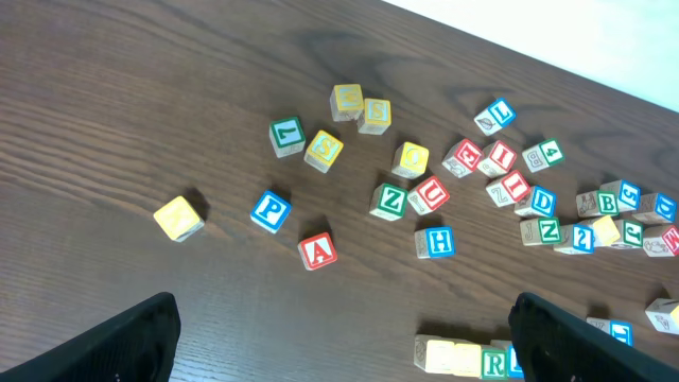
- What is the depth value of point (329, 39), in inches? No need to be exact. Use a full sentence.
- Point (329, 39) is at a depth of 17 in.
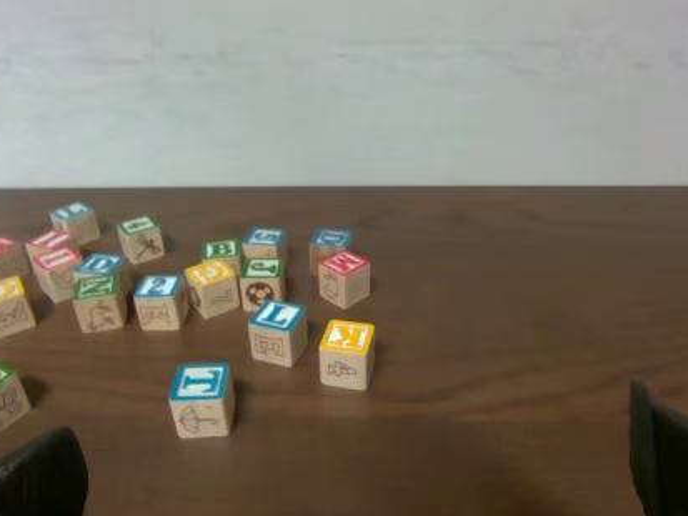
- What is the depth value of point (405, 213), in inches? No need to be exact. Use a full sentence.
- Point (405, 213) is at a depth of 22 in.
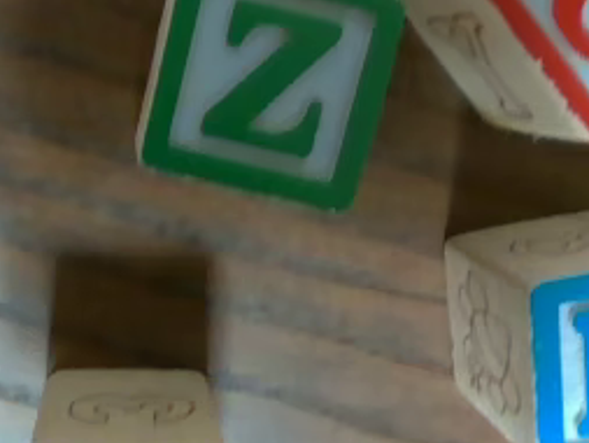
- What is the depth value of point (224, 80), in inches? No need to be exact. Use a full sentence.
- Point (224, 80) is at a depth of 4 in.
